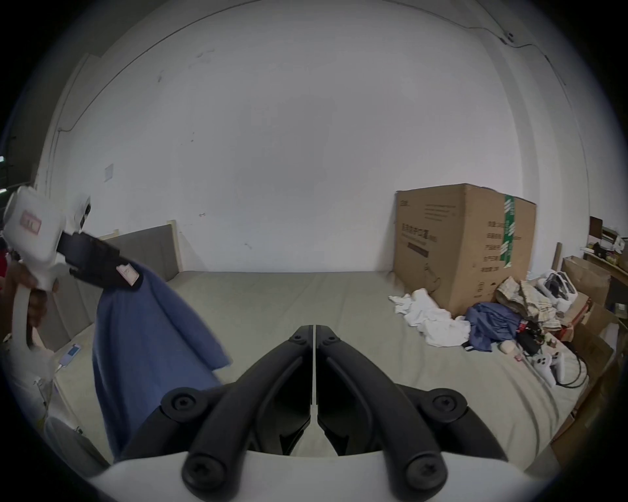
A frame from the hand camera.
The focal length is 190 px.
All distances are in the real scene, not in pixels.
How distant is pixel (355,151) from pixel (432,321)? 96 cm.
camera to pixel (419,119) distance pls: 88 cm.
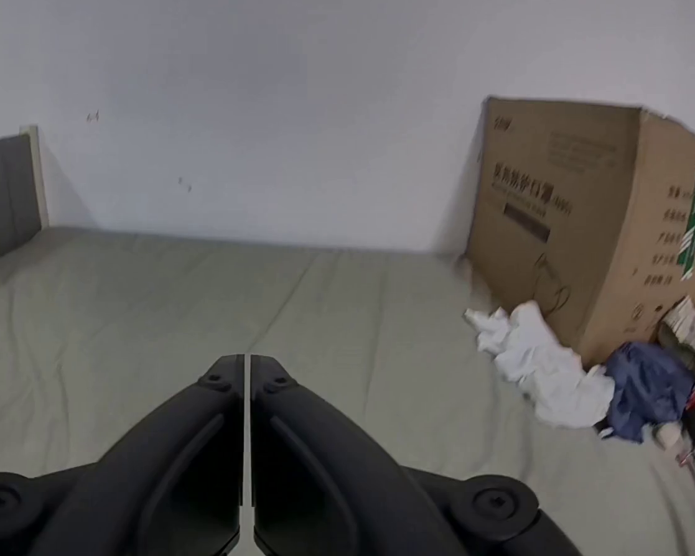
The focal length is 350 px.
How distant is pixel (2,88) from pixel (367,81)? 134 cm.
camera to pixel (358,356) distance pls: 65 cm.
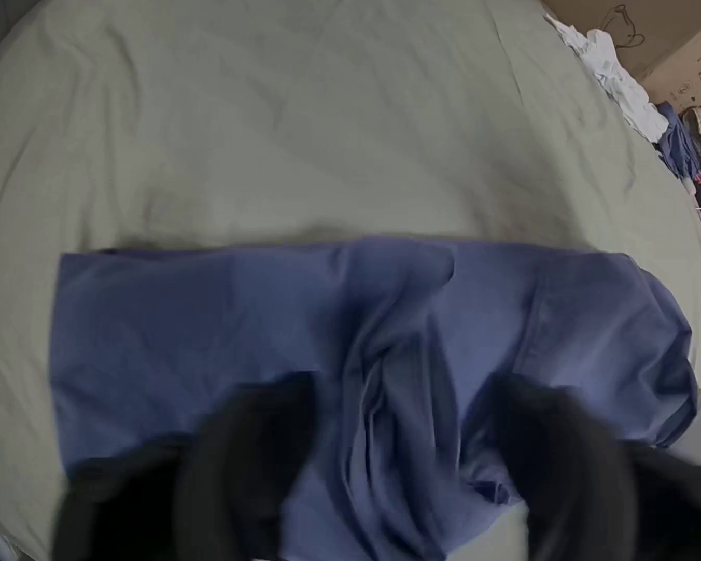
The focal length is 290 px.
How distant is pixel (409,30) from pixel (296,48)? 13 cm.
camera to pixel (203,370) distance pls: 13 cm.
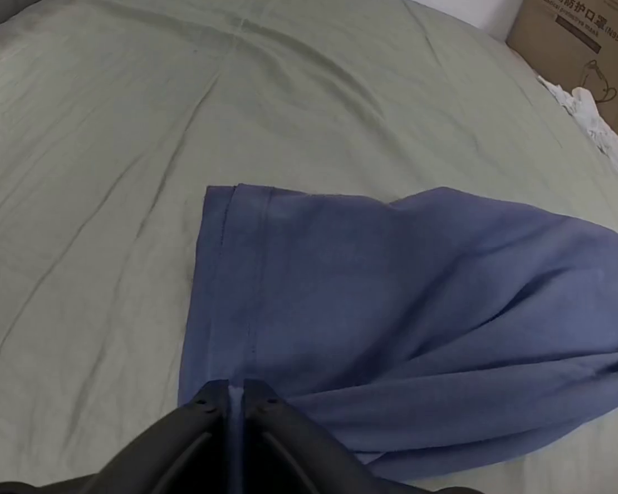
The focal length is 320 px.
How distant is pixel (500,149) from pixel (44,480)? 43 cm.
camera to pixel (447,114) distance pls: 30 cm.
